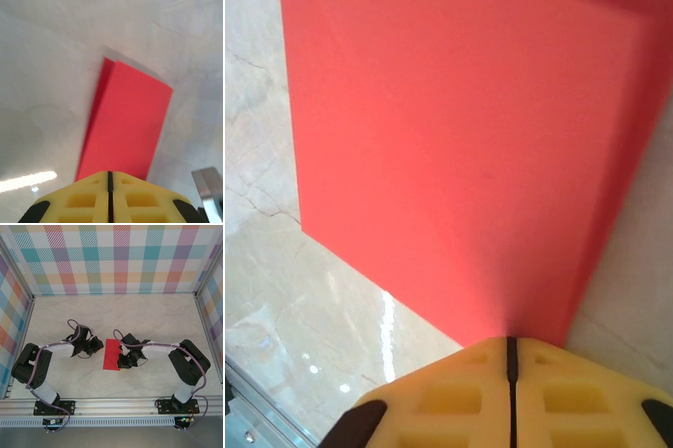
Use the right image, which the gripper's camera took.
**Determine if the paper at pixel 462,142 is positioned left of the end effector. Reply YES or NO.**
YES

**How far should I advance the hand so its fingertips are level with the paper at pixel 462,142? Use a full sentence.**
Measured along the approach axis, the fingertips are short of the paper at pixel 462,142 by 0.6 cm.

